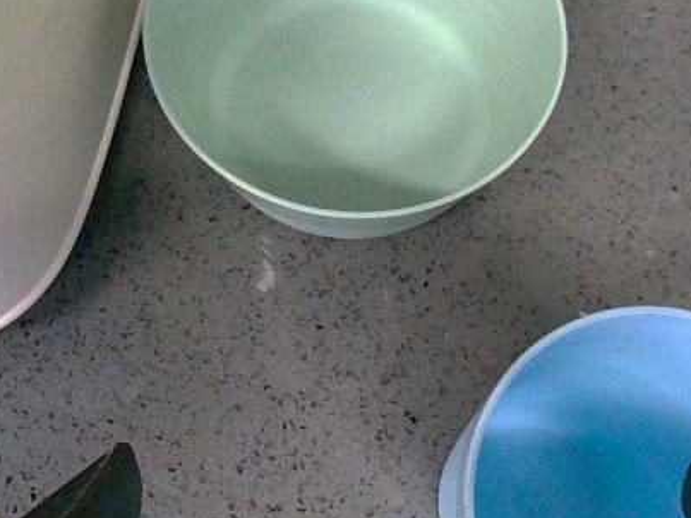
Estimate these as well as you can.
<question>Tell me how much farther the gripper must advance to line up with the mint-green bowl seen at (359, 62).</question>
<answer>17.4cm forward.</answer>
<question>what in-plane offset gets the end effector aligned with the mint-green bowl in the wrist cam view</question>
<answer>You'd go 0.4cm to the left and 3.1cm up.</answer>
